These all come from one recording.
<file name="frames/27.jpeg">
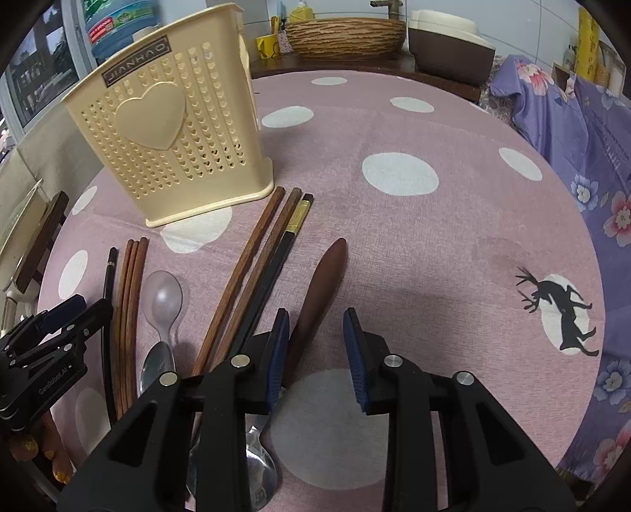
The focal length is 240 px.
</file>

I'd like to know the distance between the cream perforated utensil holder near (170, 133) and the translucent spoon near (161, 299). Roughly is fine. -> 0.11 metres
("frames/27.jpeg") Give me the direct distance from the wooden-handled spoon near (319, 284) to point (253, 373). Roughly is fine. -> 0.07 metres
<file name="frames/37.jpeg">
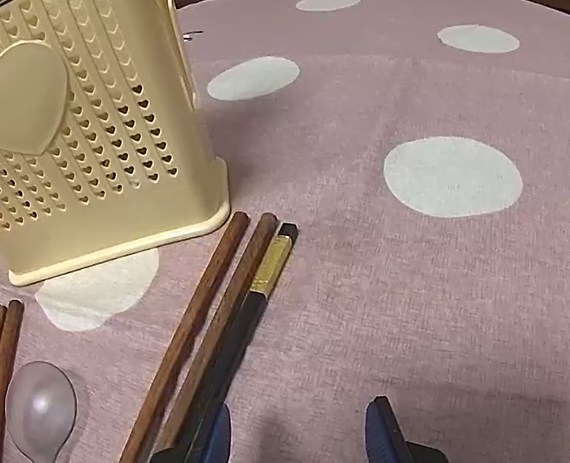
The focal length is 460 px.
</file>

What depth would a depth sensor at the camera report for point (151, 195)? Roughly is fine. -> 0.21 metres
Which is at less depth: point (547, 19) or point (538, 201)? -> point (538, 201)
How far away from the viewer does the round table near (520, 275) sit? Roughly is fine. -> 0.17 metres
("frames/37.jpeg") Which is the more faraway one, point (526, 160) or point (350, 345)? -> point (526, 160)
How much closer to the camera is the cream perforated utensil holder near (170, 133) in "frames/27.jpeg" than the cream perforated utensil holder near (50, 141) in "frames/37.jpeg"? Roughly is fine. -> 0.05 metres
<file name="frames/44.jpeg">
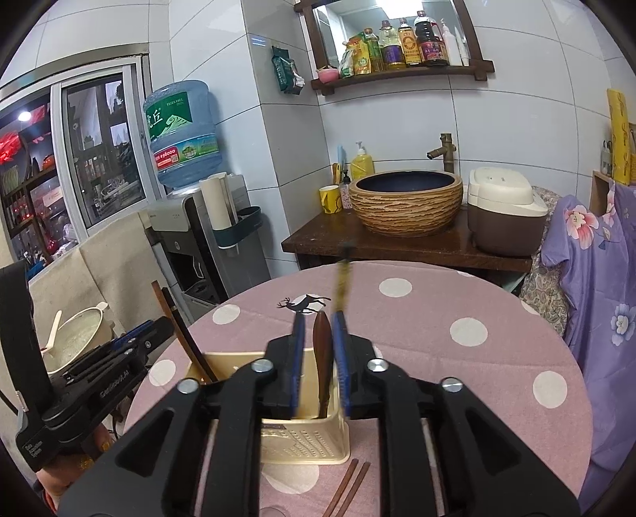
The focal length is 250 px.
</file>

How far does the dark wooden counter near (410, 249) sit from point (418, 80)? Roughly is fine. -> 0.70 metres
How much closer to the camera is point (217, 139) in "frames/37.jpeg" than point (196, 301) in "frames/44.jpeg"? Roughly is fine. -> 0.64 metres
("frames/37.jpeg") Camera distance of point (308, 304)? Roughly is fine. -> 0.18 metres
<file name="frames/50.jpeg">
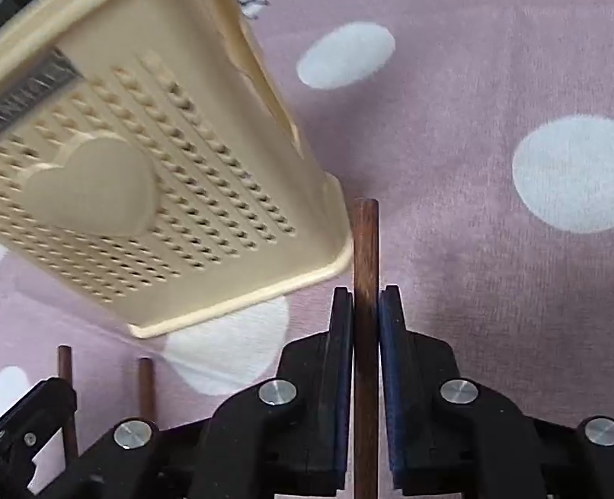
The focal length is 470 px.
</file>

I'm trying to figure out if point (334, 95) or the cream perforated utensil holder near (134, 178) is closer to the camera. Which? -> the cream perforated utensil holder near (134, 178)
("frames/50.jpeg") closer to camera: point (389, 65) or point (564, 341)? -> point (564, 341)
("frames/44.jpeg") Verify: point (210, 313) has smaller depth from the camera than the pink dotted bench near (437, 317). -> no
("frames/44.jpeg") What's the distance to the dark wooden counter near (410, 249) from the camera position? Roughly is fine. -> 0.63 metres
